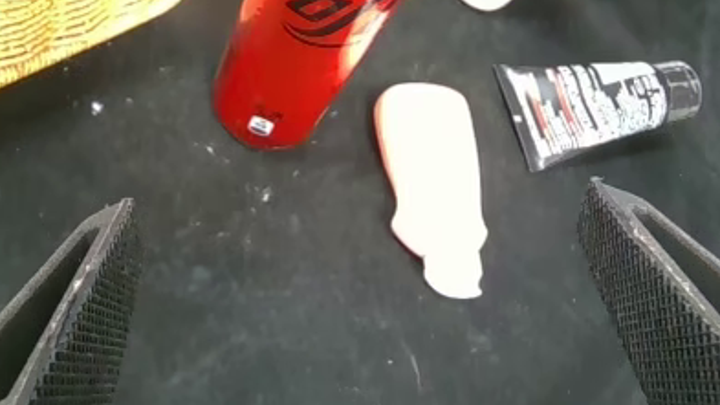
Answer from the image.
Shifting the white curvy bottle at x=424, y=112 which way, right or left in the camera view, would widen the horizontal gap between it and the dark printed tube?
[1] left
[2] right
[1] left
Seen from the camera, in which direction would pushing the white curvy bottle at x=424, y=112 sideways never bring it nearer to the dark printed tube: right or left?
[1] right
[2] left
[2] left
